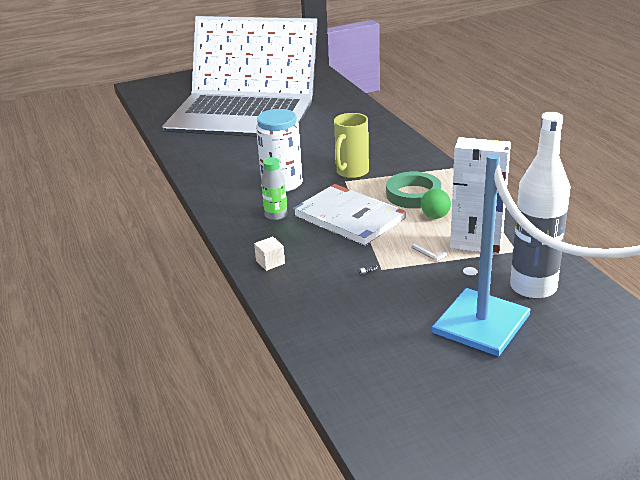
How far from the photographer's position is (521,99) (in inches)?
157.55

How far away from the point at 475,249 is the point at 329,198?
315mm

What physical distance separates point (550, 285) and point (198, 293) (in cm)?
164.2

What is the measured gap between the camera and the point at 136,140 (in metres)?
3.815

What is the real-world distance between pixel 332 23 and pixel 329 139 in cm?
311.8

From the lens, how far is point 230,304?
2689 mm

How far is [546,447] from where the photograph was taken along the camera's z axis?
3.441ft

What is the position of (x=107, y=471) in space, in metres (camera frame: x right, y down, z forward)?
(-0.548, 0.597, 2.103)

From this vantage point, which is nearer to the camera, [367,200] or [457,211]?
[457,211]

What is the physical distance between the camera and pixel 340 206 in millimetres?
1564

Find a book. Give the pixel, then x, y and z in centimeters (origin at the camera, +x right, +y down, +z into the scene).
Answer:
(350,214), at (5.7, -4.8, 153.7)

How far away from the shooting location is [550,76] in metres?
4.236

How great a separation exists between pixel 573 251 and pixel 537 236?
0.171 feet

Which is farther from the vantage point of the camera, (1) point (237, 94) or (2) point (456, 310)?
(1) point (237, 94)

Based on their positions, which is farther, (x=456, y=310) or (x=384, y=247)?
(x=384, y=247)

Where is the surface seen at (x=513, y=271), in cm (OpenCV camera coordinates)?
(31.5, 5.1, 132.7)

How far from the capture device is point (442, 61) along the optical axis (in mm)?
4498

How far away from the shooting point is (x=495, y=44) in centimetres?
468.8
